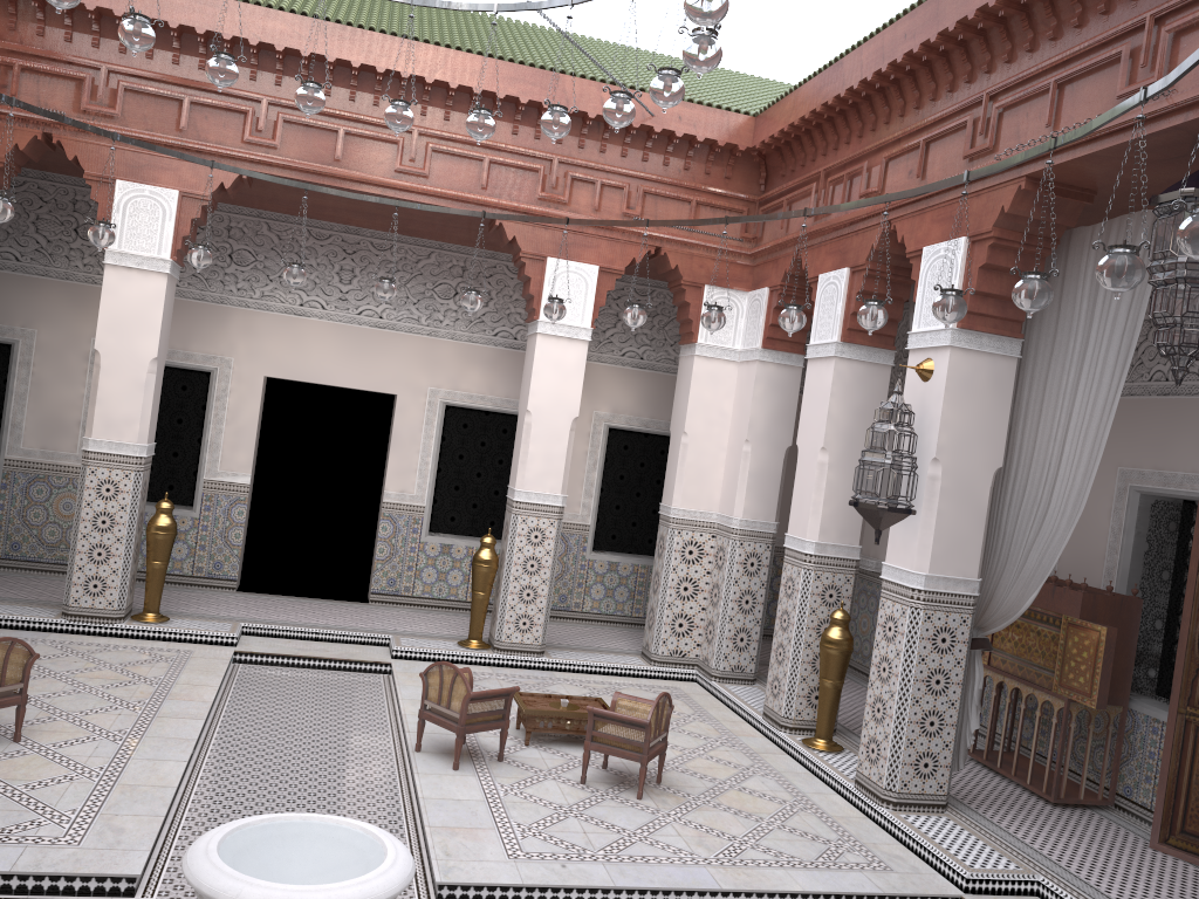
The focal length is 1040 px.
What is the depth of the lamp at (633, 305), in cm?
342.1
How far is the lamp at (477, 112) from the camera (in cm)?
273.5
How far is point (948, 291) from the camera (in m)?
2.382
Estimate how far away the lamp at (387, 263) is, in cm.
365.9
